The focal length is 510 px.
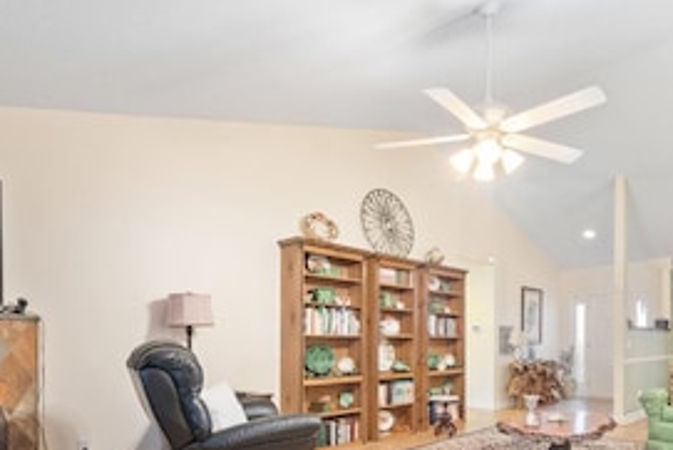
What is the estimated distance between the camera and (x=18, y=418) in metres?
3.07

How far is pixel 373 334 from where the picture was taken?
4.85 m

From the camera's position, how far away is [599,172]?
5.63m

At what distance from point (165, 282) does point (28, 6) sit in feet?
6.34

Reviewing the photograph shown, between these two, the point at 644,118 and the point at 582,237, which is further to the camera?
the point at 582,237

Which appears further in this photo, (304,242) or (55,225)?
(304,242)

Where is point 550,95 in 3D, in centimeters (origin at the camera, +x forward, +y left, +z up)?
(431, -181, 98)

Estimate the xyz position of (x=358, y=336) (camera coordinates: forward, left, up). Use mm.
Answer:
(4879, -272, -1154)

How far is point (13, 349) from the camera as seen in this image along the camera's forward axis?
3.13 meters

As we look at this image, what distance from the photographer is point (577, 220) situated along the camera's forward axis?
21.5 ft

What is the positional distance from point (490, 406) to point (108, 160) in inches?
202

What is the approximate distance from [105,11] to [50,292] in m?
1.82

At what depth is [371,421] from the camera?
183 inches

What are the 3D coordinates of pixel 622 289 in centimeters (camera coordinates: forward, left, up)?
(519, -319, -74)

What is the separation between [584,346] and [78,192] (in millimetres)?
7010

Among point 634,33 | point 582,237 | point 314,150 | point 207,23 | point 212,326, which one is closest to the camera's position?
point 207,23

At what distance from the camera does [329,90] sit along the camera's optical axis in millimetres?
3843

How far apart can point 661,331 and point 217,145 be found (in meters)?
6.12

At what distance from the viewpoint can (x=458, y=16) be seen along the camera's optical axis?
2941mm

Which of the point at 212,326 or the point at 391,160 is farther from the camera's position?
the point at 391,160

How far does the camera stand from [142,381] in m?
2.52

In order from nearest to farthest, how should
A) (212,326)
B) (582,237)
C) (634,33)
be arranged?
(634,33)
(212,326)
(582,237)

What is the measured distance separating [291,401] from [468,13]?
124 inches
